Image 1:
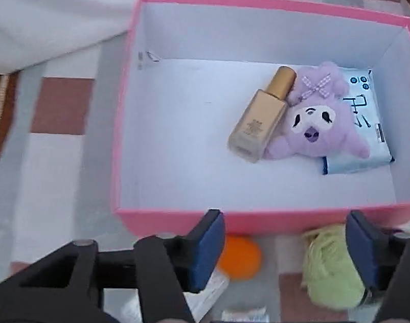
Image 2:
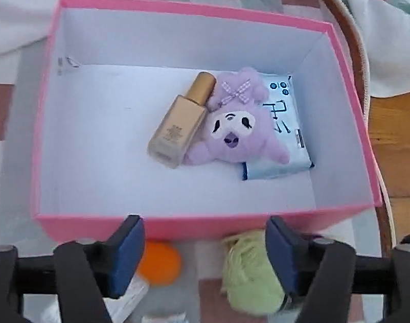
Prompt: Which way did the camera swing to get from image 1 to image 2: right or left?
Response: right

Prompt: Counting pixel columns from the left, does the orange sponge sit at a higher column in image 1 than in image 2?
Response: yes

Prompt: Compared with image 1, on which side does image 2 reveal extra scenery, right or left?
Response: right

